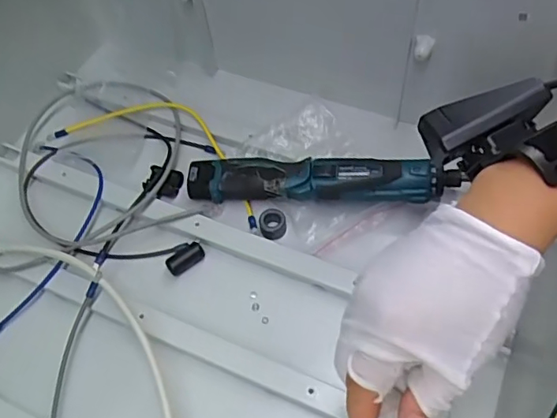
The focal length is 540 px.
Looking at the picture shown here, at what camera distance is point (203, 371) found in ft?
1.627

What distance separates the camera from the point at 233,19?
0.644m

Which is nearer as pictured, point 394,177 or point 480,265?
point 480,265

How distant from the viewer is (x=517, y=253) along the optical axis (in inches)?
10.12

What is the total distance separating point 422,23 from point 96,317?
43.5 centimetres

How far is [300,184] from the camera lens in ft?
1.865

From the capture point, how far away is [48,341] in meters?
0.525

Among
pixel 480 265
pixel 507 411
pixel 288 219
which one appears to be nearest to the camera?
pixel 480 265

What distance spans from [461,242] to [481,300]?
2.9 cm

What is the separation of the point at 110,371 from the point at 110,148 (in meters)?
0.276

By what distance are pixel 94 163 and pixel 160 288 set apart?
0.190 m

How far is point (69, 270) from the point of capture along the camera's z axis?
1.834ft

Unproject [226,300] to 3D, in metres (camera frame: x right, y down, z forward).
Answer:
(-0.052, 0.091, 0.543)

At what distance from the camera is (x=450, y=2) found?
1.659 ft

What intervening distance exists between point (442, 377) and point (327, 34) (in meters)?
0.433

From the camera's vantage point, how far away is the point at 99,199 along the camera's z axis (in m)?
0.617

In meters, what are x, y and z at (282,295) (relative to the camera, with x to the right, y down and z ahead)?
(0.004, 0.086, 0.539)

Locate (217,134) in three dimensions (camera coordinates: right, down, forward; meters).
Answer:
(-0.075, -0.091, 0.660)

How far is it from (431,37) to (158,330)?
39.5 cm

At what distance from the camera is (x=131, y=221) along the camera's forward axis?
1.973ft

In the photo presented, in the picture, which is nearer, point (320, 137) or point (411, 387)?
point (411, 387)

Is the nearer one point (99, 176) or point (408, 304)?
point (408, 304)

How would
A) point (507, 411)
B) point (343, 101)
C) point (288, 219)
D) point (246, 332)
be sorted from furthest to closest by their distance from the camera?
point (343, 101)
point (288, 219)
point (246, 332)
point (507, 411)
